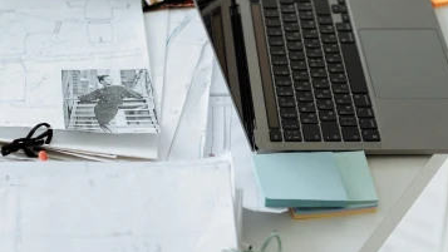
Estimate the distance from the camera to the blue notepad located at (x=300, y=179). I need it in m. 1.60
